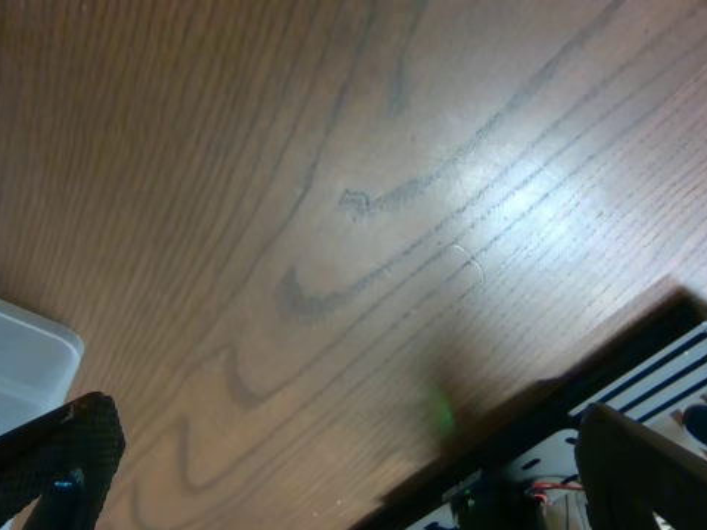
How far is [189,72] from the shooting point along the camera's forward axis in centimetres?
19.7

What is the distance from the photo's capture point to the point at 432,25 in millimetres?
189

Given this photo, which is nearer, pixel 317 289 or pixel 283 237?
pixel 283 237

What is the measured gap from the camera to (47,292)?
0.266 metres

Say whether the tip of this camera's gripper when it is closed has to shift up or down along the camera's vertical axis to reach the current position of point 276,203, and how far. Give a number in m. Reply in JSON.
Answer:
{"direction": "up", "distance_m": 0.065}

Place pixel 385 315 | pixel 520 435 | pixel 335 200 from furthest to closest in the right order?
pixel 520 435
pixel 385 315
pixel 335 200

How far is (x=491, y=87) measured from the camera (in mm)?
205

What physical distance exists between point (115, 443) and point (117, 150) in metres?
0.164

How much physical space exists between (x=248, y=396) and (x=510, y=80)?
253mm

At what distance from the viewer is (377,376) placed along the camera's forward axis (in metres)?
0.319

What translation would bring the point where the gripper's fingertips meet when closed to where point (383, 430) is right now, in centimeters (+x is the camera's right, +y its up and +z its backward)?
(2.5, -8.9, -26.2)

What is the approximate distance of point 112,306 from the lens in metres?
0.274

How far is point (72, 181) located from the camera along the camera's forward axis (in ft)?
0.739

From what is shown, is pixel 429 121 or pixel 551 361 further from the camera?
pixel 551 361

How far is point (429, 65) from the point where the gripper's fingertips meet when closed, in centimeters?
16.1

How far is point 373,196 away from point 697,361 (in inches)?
8.66

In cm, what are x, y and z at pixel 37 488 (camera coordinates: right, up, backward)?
(-4.8, -3.4, -7.1)

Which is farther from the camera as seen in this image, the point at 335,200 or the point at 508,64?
the point at 335,200

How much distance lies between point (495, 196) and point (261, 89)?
0.122m

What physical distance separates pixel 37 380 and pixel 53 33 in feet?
0.734

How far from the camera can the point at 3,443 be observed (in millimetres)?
68

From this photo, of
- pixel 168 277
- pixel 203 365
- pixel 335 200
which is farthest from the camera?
pixel 203 365

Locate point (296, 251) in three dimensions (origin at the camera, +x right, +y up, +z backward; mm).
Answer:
(-30, 7, -254)

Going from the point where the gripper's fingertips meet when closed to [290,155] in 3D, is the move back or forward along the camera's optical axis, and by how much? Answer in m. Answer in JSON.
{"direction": "forward", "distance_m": 0.126}

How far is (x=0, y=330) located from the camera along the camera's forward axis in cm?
27.7

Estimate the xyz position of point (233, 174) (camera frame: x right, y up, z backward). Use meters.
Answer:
(-0.057, 0.043, -0.226)

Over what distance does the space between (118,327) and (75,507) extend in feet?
0.733
